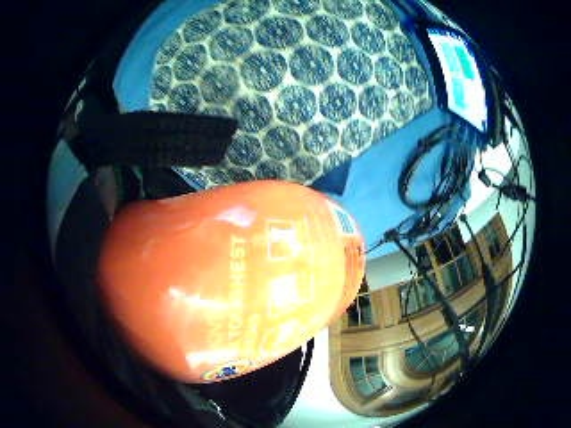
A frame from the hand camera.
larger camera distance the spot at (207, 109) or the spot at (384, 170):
The spot at (384, 170)
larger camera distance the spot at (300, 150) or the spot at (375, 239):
The spot at (375, 239)
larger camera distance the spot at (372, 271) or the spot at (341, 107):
The spot at (372, 271)
